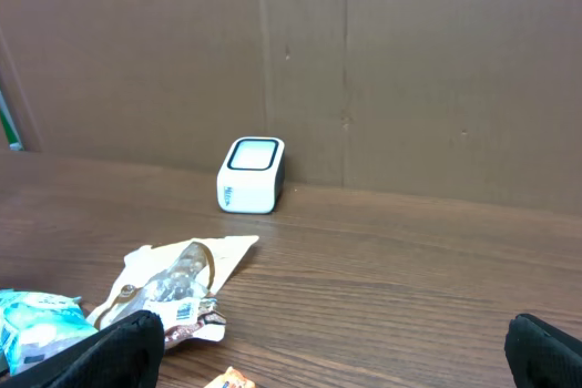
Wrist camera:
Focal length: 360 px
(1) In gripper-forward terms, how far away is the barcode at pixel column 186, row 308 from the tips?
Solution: 17.2 centimeters
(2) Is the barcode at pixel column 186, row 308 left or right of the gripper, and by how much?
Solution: left 13.3 centimeters
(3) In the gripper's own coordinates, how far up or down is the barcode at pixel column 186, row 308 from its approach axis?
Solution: down 14.7 centimeters
